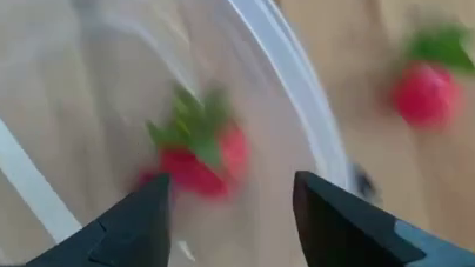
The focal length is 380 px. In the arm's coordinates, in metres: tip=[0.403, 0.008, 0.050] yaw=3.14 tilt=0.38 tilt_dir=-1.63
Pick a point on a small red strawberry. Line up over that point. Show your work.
Small red strawberry: at (426, 97)
Spot straight below the gripper: (227, 171)
Offset right in the image ~ 0.080 m
Offset up in the image ~ 0.030 m
Image right, in the arm's axes = (cos(yaw), sin(yaw)) = (cos(3.14), sin(3.14)) = (-1.000, 0.002)
Image up, in the arm's axes = (-sin(yaw), cos(yaw)) = (-0.002, -1.000)
Move = offset right * image right + offset up * image up = 0.080 * (-1.000, 0.002) + 0.030 * (-0.002, -1.000) = (-0.080, -0.030) m
New position = tip + move = (0.403, 0.008) + (-0.080, -0.030) = (0.323, -0.022) m
Length of the move = sqrt((-0.080)**2 + (-0.030)**2) = 0.085 m
Lined up before moving (within 0.02 m)? 0.085 >= 0.02, so no
